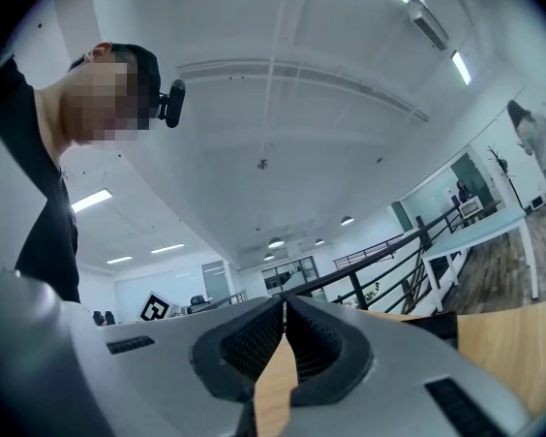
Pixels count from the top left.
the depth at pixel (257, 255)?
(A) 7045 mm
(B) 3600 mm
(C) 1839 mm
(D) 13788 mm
(A) 7045 mm
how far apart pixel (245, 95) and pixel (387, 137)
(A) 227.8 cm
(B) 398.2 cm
(B) 398.2 cm
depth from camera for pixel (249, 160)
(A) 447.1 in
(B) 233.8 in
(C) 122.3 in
(C) 122.3 in
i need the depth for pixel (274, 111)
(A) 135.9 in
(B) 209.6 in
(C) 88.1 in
(C) 88.1 in
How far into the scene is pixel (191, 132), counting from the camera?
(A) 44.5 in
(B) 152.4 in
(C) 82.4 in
(C) 82.4 in
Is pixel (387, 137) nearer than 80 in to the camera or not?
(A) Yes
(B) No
(B) No
